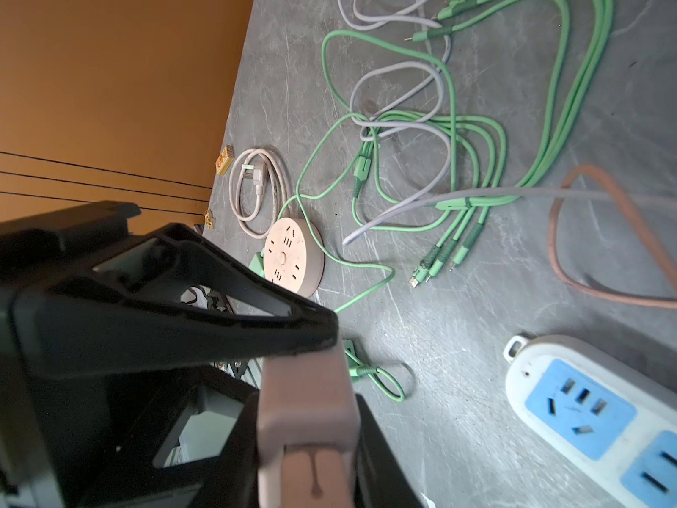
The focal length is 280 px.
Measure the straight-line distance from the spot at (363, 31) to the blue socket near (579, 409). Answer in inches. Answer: 13.9 inches
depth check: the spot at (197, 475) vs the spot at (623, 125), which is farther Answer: The spot at (623, 125)
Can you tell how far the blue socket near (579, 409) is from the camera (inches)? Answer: 6.5 inches
